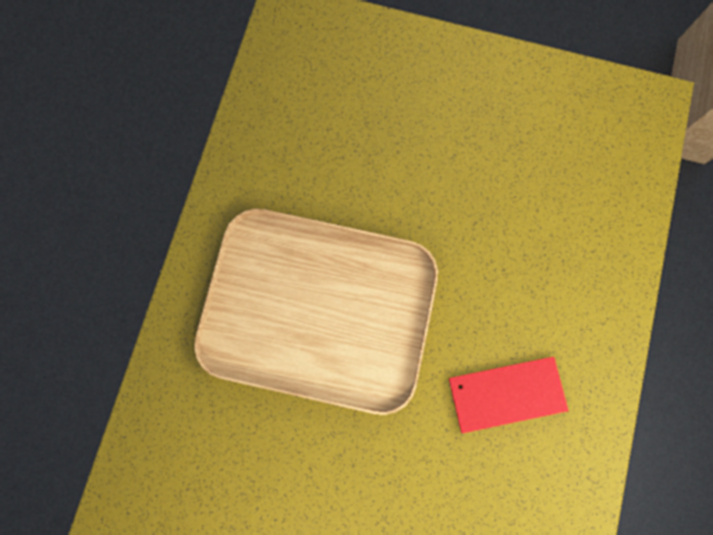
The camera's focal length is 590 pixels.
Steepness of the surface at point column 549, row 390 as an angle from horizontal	0 degrees
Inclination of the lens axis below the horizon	78 degrees
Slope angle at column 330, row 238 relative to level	0 degrees
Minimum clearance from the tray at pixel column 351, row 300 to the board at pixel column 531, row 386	4.4 centimetres
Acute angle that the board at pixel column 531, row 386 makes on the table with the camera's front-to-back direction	78 degrees
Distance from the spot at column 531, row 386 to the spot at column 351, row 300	28.2 centimetres
